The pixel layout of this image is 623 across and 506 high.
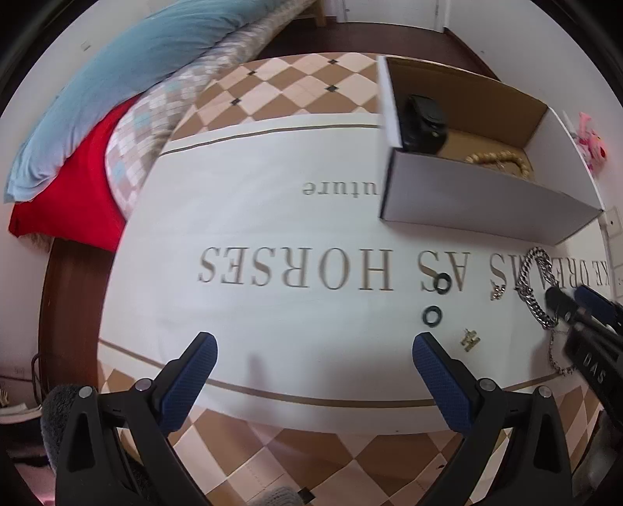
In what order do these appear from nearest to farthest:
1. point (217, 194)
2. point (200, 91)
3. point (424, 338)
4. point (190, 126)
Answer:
point (424, 338)
point (217, 194)
point (190, 126)
point (200, 91)

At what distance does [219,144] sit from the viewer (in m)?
0.214

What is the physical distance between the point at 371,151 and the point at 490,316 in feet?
0.526

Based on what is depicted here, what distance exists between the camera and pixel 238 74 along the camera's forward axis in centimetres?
26.7

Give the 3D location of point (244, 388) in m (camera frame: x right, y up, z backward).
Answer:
(-0.046, -0.083, -0.140)

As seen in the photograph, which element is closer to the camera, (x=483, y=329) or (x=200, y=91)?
(x=483, y=329)

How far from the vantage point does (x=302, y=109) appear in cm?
21.2

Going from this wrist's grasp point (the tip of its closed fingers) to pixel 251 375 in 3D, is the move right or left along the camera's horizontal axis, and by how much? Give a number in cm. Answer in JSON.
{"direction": "left", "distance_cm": 4.1}

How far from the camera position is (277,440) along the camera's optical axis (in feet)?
0.415

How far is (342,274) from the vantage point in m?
0.155

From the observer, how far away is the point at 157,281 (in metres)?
0.175

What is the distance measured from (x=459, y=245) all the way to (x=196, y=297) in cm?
19.8

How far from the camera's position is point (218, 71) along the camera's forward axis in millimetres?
323

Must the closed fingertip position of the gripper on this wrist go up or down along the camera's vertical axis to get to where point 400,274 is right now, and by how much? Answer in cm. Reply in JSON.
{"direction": "up", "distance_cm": 2.8}

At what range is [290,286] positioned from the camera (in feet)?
0.517

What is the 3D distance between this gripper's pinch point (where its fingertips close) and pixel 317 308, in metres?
0.022

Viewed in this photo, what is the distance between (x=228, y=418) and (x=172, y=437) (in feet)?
0.217

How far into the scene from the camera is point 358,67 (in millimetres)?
231

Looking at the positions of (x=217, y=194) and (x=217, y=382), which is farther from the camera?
(x=217, y=194)

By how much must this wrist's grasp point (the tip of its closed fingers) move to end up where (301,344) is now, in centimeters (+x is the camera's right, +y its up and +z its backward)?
(-0.7, -1.6, -1.5)

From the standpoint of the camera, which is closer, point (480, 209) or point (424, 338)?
point (424, 338)

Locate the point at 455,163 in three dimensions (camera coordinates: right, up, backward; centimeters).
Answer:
(6.7, 4.8, -9.1)

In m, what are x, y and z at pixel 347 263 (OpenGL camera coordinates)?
(0.023, 0.001, -0.156)

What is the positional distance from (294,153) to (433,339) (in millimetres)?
178

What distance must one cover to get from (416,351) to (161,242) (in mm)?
218

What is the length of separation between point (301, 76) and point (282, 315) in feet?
0.941

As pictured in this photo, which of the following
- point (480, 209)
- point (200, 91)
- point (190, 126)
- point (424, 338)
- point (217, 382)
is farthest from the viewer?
point (200, 91)
